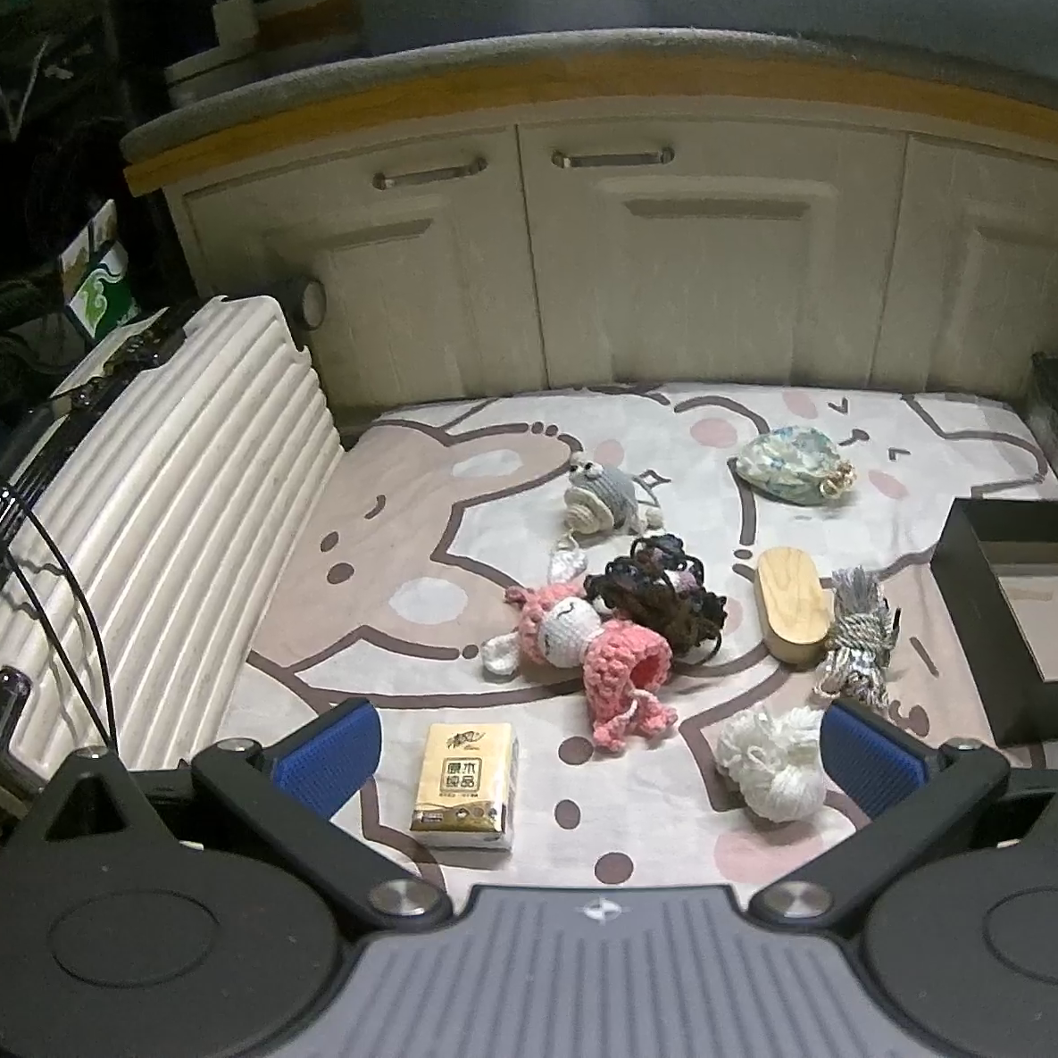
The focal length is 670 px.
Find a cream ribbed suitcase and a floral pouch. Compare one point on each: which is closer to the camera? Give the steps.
Cream ribbed suitcase: pixel (112, 523), depth ≈ 33.6 cm
Floral pouch: pixel (790, 454), depth ≈ 56.8 cm
Comparison: 33.6 < 56.8
Answer: cream ribbed suitcase
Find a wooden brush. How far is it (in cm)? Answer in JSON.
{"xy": [795, 603], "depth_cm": 45.2}
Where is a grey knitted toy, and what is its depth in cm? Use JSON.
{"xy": [603, 492], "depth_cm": 51.7}
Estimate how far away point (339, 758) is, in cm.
11.7
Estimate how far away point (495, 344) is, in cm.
65.9
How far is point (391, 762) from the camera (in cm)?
40.2
